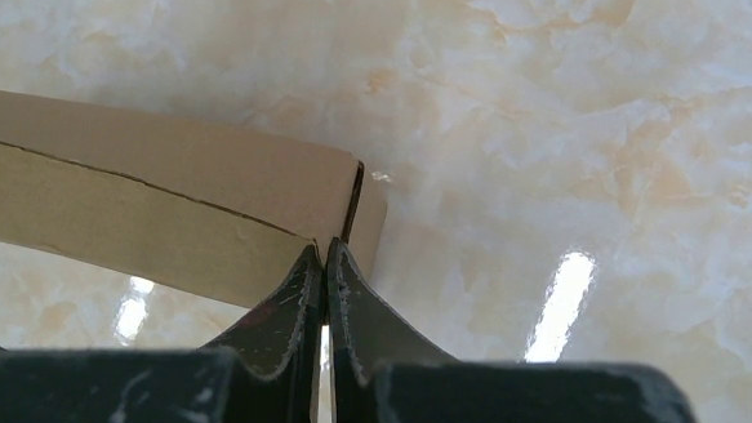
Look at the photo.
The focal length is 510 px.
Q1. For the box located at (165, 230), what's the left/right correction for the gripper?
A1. From here, 5.5 cm to the left.

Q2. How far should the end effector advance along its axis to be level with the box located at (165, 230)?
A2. 1.8 cm from the fingertips.

